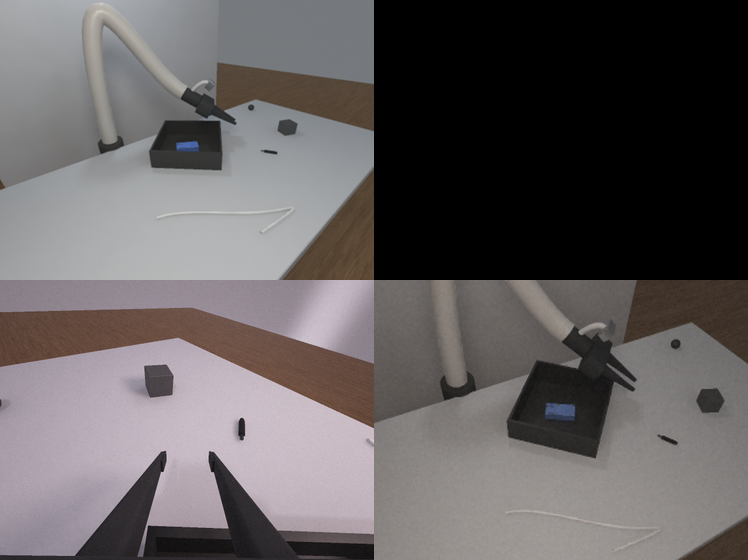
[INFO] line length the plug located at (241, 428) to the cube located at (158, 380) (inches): 7
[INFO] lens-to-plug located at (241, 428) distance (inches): 10
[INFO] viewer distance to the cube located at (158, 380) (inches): 12
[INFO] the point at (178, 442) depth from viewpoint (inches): 10
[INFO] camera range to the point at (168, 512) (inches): 7
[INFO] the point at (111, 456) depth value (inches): 8
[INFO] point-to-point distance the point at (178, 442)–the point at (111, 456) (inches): 4
